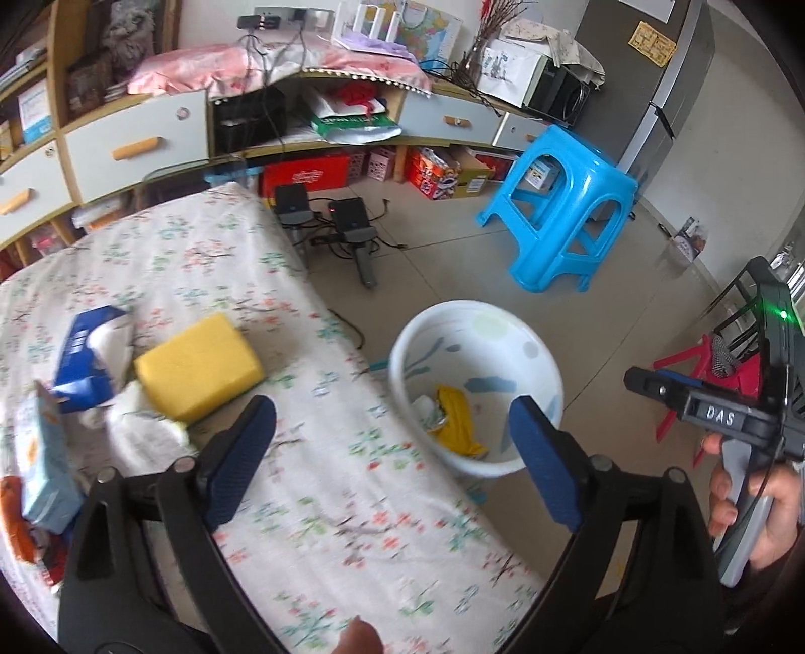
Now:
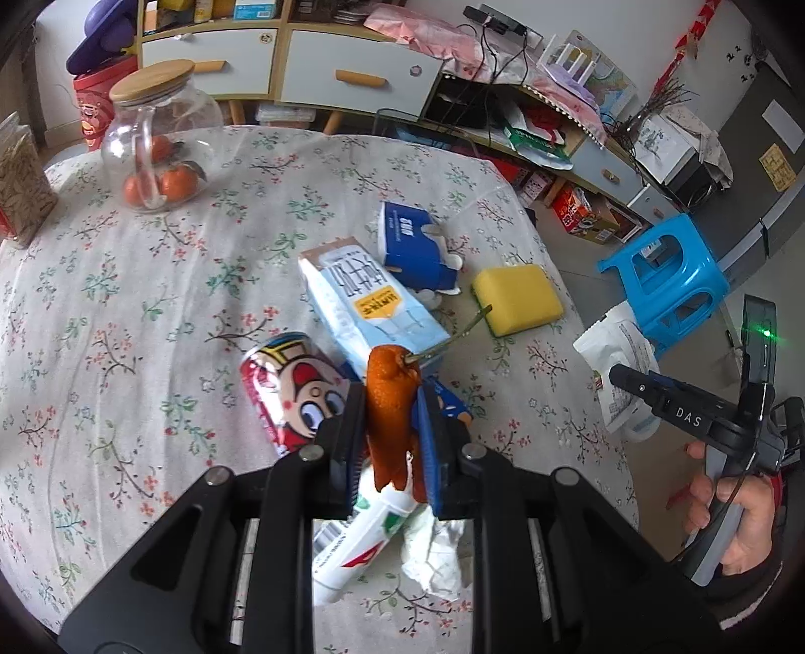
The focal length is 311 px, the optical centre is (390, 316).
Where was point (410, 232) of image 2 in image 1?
[80, 347]
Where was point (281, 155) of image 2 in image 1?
[28, 298]
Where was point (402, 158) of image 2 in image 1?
[118, 241]
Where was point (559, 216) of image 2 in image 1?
[417, 185]
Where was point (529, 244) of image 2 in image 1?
[251, 271]
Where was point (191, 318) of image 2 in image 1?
out of view
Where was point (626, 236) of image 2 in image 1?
[506, 176]
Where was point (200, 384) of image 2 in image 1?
out of view
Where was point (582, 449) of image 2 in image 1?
[354, 548]
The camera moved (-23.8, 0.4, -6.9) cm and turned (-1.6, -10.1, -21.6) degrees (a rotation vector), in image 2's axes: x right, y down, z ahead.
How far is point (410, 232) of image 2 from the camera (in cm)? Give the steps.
In image 1: (80, 347)
Lens distortion: too large to triangulate
Depth by eye: about 26.7 cm
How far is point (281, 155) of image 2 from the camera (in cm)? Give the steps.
In image 1: (28, 298)
Lens distortion: too large to triangulate
Depth by eye: about 30.5 cm
